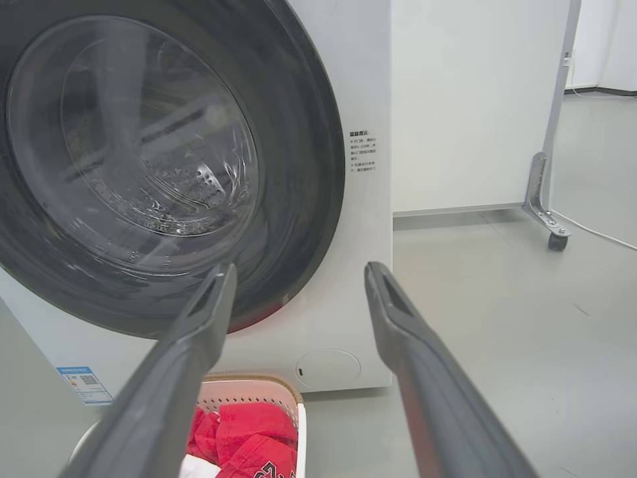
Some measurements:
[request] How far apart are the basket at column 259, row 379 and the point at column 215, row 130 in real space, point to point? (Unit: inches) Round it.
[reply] Approximately 14 inches
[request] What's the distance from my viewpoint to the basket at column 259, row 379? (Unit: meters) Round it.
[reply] Approximately 0.48 meters
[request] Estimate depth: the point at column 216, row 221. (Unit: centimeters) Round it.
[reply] Approximately 45 centimeters
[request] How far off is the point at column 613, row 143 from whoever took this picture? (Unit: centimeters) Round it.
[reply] Approximately 168 centimeters
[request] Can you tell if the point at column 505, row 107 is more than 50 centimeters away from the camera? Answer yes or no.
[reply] Yes
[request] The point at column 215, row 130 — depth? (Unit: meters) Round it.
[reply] Approximately 0.40 meters
